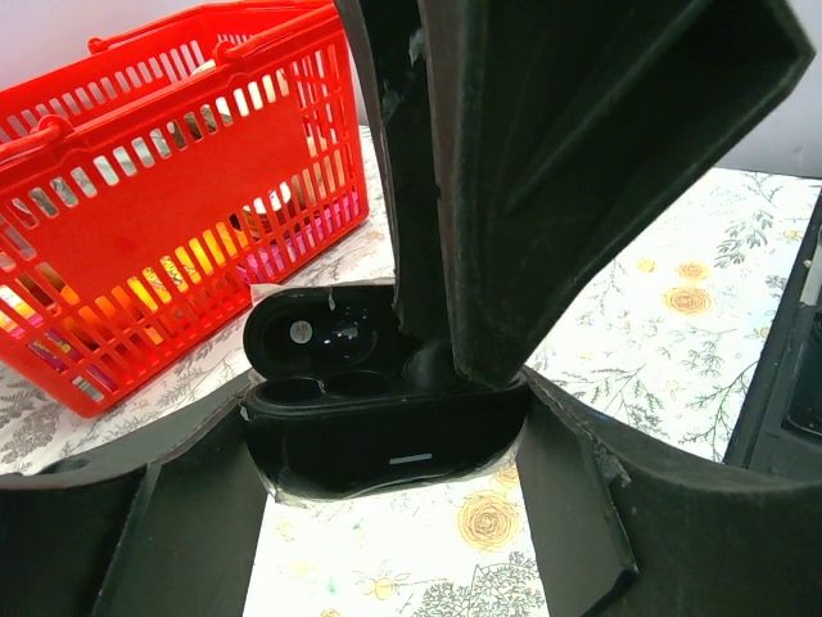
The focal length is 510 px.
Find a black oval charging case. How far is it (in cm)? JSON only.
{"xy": [361, 410], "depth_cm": 10.3}
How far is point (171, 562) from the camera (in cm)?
7.7
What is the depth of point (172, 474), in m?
0.08
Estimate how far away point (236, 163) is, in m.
0.46
